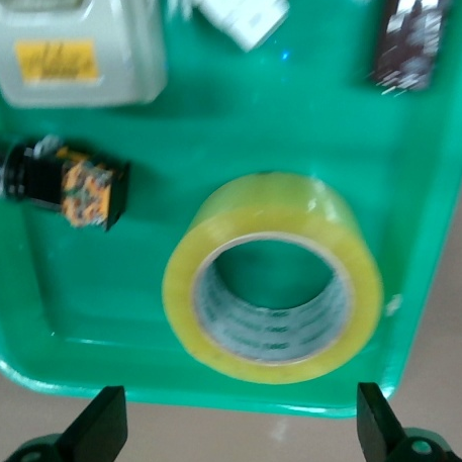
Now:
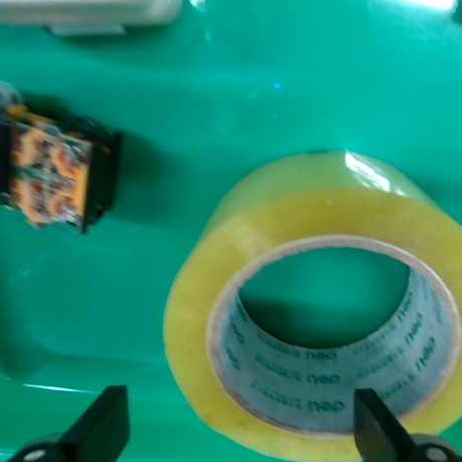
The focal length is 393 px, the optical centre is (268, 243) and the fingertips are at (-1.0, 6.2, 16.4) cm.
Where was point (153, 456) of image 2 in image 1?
[159, 387]
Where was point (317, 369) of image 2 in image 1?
[273, 323]
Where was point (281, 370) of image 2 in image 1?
[247, 323]
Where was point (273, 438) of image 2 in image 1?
[238, 366]
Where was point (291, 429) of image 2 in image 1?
[250, 359]
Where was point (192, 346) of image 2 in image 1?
[180, 305]
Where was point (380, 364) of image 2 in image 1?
[314, 318]
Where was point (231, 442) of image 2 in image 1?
[209, 369]
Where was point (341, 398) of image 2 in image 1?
[286, 341]
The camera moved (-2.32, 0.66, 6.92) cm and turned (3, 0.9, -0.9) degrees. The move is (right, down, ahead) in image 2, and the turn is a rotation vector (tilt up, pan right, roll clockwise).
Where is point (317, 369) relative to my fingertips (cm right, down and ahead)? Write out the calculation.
In image 1: (273, 323)
Lens distortion: small
Corrected for the turn = (273, 323) rotated by (-3, -0.9, 0.9) degrees = (265, 345)
Parallax in x = 265 - 317 = -52 px
Pixels from centre = 265 - 268 = -3 px
Depth = (focal length × move right - pixels from centre × move ahead) / parallax = (393 × (-2.32) - (-3) × 6.92) / (-52) = (-911.76 - (-20.76)) / (-52) = -891 / (-52) = 17.1 cm
Right of the camera = (x - centre x) × depth / focal length = (317 - 268) × 17.1 / 393 = 2.1 cm
Down from the camera = (y - centre y) × depth / focal length = (369 - 243) × 17.1 / 393 = 5.5 cm
Offset = (right, down, depth) - fingertips = (2.1, 5.5, 17.1) - (-1.0, 6.2, 16.4) = (3.1, -0.7, 0.7) cm
Would closing now pinch that exact spot? maybe
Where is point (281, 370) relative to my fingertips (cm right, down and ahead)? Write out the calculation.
In image 1: (247, 323)
Lens distortion: small
Corrected for the turn = (247, 323) rotated by (-3, -0.9, 0.9) degrees = (239, 344)
Parallax in x = 239 - 281 = -42 px
Pixels from centre = 239 - 268 = -29 px
Depth = (focal length × move right - pixels from centre × move ahead) / parallax = (393 × (-2.32) - (-29) × 6.92) / (-42) = (-911.76 - (-200.68)) / (-42) = -711.08 / (-42) = 16.9 cm
Right of the camera = (x - centre x) × depth / focal length = (281 - 268) × 16.9 / 393 = 0.6 cm
Down from the camera = (y - centre y) × depth / focal length = (370 - 243) × 16.9 / 393 = 5.5 cm
Offset = (right, down, depth) - fingertips = (0.6, 5.5, 16.9) - (-1.0, 6.2, 16.4) = (1.6, -0.7, 0.5) cm
Would closing now pinch that exact spot? maybe
